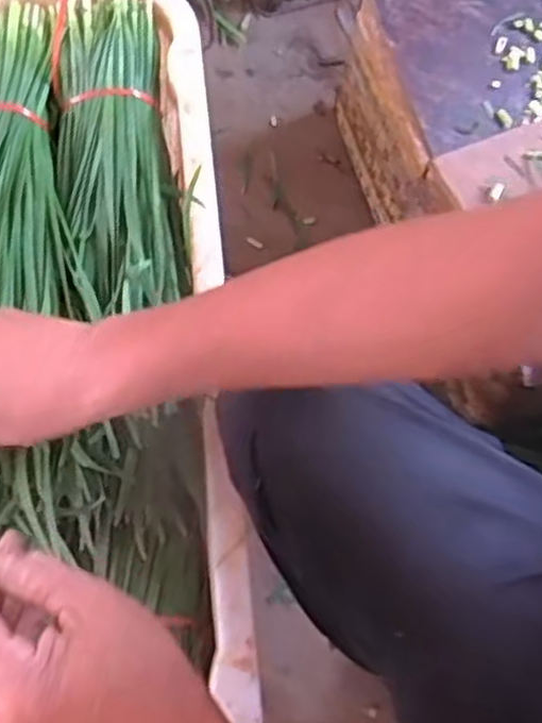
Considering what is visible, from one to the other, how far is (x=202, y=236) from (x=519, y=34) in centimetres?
40.6

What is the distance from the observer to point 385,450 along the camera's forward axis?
48.5 cm

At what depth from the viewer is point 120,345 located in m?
0.429

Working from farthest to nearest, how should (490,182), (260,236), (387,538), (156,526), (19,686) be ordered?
(260,236) → (490,182) → (156,526) → (387,538) → (19,686)

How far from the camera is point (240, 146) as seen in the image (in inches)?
39.14

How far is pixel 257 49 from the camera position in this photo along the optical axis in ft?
3.411

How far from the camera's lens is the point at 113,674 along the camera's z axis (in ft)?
1.277

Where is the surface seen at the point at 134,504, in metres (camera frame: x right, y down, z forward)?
(-0.091, 0.090, 0.545)

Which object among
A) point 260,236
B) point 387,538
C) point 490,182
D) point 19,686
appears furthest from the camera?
point 260,236

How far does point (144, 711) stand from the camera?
390 millimetres

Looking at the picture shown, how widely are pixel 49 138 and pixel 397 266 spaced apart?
1.192 ft

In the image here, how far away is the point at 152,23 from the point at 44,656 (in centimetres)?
50.8

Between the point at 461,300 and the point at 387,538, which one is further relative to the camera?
the point at 387,538

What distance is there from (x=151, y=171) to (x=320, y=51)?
0.537 meters

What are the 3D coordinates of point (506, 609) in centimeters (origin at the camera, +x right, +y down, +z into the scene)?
(12.3, 12.7, 48.4)

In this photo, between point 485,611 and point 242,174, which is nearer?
point 485,611

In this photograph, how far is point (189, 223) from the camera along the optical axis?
598mm

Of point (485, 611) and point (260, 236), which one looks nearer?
point (485, 611)

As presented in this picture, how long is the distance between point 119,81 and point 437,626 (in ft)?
1.462

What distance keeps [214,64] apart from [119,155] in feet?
1.545

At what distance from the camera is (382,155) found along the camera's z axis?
0.890m

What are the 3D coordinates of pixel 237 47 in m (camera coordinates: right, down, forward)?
(-0.043, -0.426, 1.037)

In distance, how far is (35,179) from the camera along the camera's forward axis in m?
0.600
